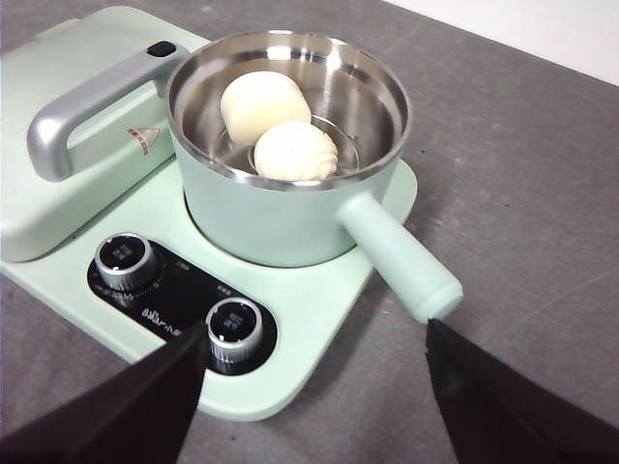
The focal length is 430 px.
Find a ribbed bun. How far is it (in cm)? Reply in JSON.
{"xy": [295, 151], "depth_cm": 28.1}
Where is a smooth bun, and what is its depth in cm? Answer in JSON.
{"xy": [263, 103], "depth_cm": 30.3}
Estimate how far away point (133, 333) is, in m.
0.262
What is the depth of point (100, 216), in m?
0.310
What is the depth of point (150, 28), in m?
0.405
